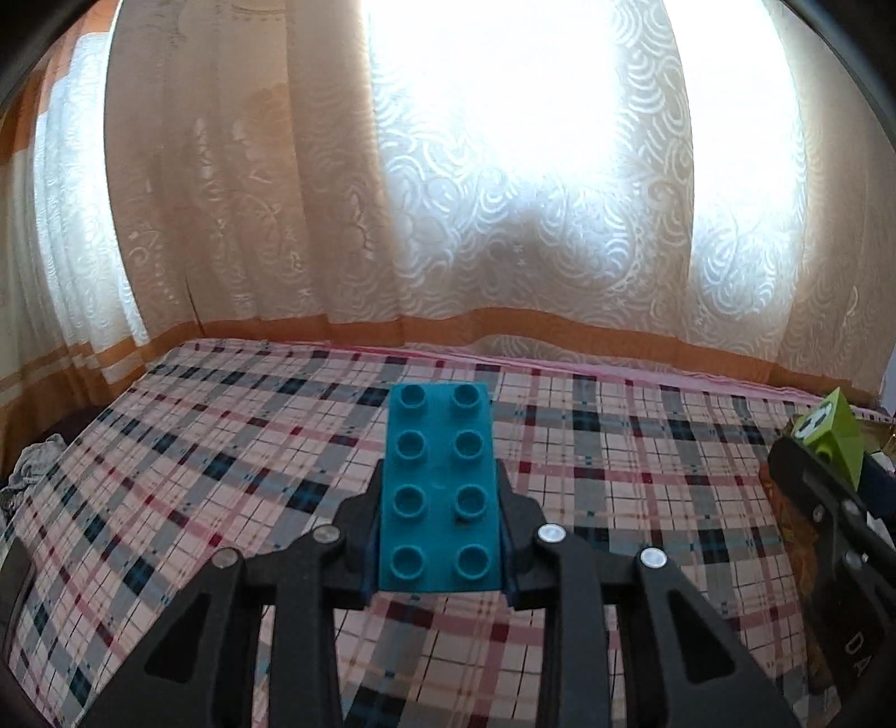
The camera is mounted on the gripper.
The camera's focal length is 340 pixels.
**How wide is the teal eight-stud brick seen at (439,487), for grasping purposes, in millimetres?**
Probably around 31mm.

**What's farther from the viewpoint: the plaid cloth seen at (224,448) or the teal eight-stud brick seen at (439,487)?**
That would be the plaid cloth.

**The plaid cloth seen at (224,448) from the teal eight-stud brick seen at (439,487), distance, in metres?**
approx 0.220m

